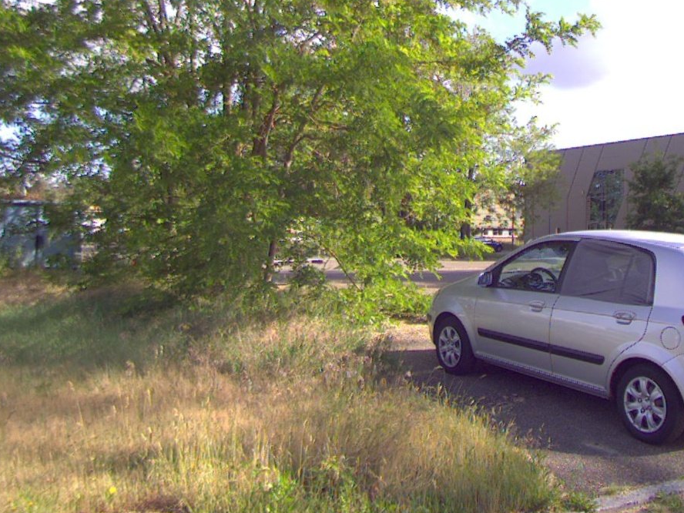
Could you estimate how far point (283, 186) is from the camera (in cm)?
858

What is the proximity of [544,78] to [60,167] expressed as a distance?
7.46 m

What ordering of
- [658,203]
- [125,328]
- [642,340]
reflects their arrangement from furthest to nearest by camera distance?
[658,203] → [125,328] → [642,340]

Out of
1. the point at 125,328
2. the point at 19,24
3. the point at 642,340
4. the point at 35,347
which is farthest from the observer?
the point at 19,24

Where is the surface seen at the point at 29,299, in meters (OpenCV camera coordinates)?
(-4.05, 0.53, 10.48)

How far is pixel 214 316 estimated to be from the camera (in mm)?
8869

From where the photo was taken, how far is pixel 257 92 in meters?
10.5

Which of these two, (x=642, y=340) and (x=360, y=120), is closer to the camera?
(x=642, y=340)

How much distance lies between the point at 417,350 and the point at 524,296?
2.26 m

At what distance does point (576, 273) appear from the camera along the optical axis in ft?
20.0

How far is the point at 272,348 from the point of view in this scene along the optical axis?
8007mm

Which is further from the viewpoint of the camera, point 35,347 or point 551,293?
point 35,347

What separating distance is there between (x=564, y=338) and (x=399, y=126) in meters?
3.83

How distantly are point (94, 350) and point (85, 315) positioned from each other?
1606 mm

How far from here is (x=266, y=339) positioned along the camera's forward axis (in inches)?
318

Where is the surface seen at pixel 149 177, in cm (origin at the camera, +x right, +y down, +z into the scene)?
(-187, -75, 767)

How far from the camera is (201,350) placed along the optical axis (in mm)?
8127

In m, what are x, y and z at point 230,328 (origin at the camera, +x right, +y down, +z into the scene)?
(-1.19, 0.76, 8.56)

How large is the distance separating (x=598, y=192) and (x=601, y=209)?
170cm

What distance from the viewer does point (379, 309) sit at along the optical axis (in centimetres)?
1156

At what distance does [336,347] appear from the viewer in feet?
24.5

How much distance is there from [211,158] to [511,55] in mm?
4105
